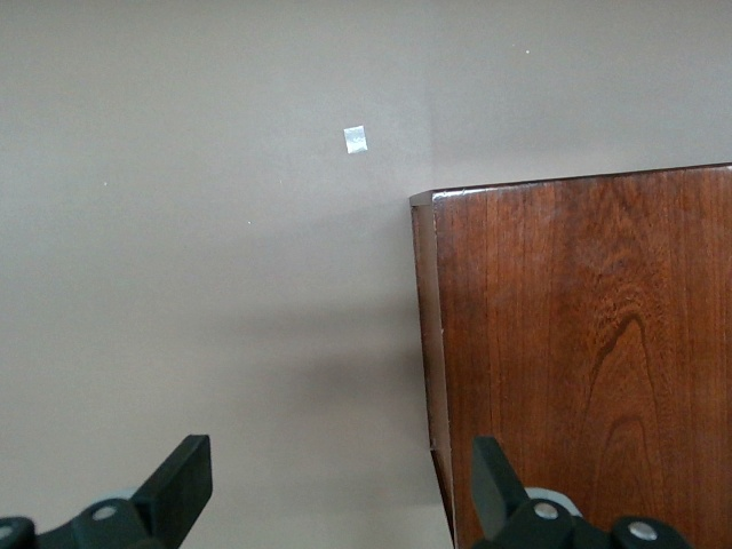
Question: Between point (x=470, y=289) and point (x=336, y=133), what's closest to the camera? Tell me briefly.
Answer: Point (x=470, y=289) is closest.

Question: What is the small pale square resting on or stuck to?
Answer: The plain grey surface

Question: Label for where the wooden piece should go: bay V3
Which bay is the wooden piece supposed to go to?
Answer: The wooden piece should go to bay V3.

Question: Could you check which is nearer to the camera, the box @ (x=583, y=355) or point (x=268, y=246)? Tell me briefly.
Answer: It's the box @ (x=583, y=355).

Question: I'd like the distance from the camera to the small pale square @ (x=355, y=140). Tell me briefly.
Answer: Somewhere near 53.4cm.

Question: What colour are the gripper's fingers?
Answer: Black

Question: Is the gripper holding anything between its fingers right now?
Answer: No, there is nothing held between the gripper's fingers.

